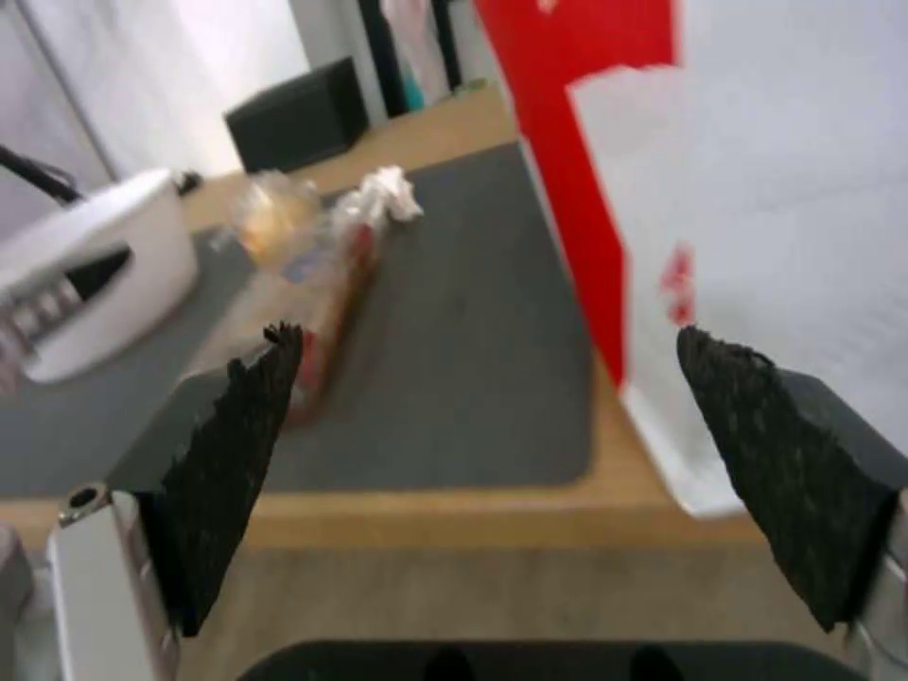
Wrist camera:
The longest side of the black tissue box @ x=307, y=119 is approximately 224mm.
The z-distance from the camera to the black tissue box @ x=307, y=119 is 750mm.
